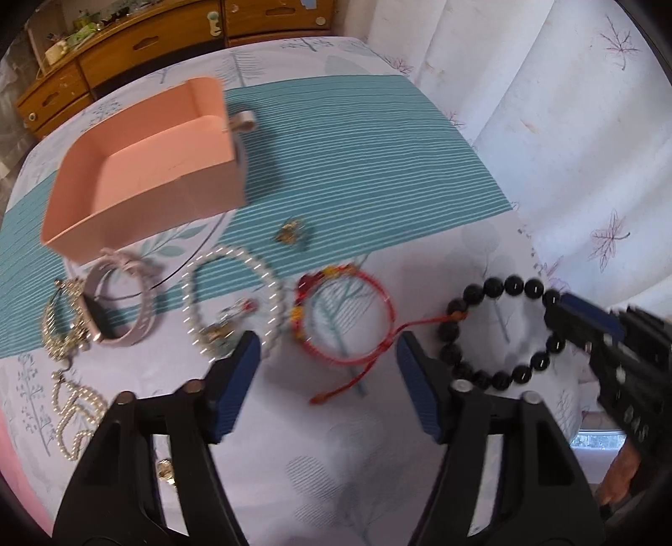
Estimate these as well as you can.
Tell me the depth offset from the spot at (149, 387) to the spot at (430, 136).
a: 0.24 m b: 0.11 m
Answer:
b
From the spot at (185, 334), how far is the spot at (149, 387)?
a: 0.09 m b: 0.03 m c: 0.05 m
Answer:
c
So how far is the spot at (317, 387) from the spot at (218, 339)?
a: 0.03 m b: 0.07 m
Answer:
b
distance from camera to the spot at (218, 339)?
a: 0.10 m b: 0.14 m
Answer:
b
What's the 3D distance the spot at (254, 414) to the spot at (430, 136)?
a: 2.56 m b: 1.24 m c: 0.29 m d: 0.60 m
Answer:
c
